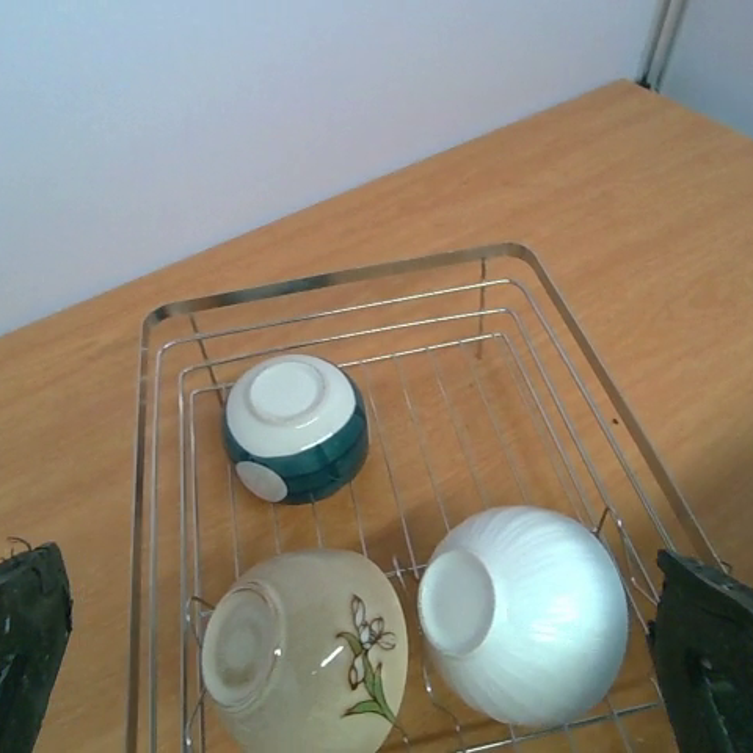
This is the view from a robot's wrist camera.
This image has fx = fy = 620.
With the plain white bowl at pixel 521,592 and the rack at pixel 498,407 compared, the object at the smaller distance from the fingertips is the plain white bowl.
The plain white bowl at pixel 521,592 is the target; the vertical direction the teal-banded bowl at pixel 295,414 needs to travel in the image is down.
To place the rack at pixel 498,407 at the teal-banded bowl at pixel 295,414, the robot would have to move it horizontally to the left in the image.
